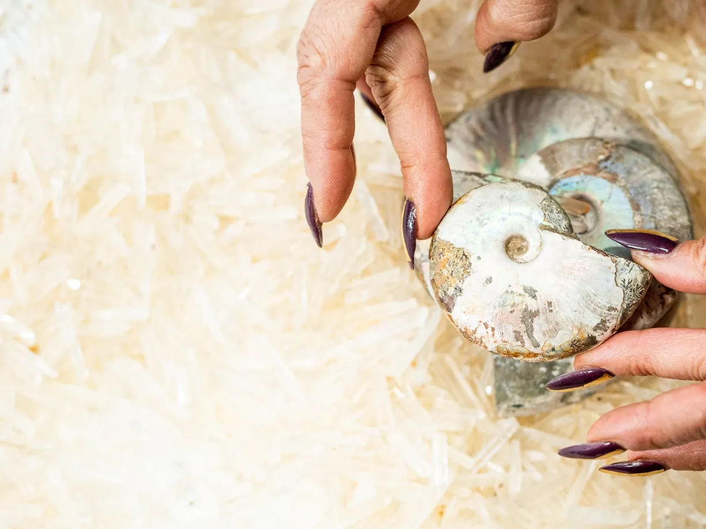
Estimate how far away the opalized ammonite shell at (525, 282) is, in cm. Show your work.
Edges: (449, 209), (610, 336)
Actual size ≈ 6.4 cm
Size in pixels = √((610 - 449)² + (336 - 209)²) = 205 px
Focal length ≈ 1760 px
Depth = focal length · actual size / size in pixels = 1760 · 6.4 / 205 = 54.9 cm
